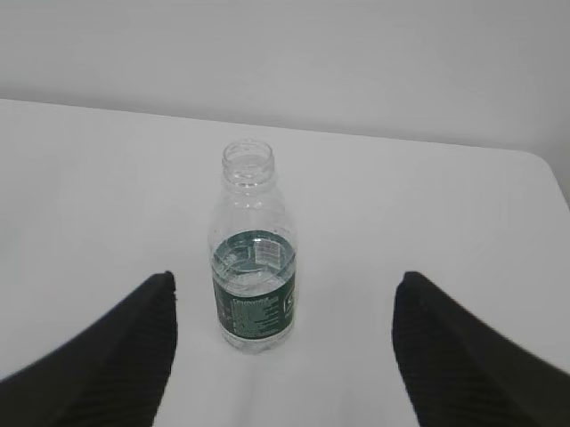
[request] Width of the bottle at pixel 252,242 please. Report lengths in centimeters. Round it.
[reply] 6 centimeters.
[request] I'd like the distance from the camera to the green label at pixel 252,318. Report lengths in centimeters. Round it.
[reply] 30 centimeters.
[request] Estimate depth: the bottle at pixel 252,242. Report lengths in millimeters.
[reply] 269 millimeters.
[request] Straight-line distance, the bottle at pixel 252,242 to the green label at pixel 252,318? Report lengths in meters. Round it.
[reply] 0.06 meters.
